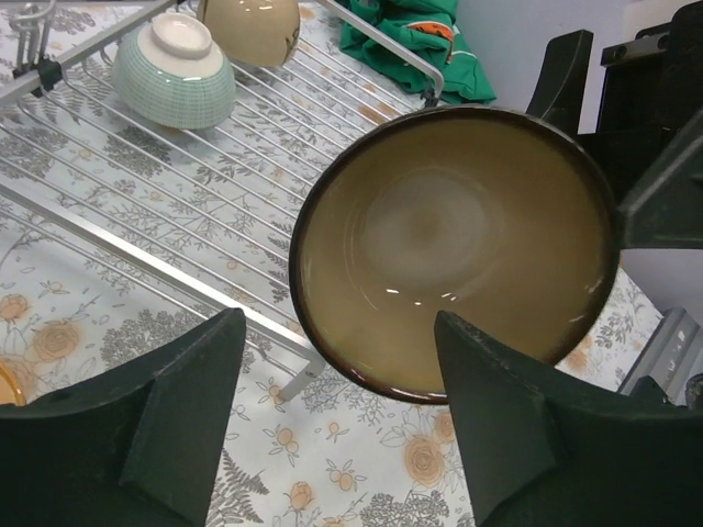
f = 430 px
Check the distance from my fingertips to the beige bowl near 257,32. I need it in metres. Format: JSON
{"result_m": 0.411}
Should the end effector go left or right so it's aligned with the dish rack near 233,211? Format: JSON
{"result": "left"}
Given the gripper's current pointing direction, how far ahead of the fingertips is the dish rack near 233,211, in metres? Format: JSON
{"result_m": 0.230}
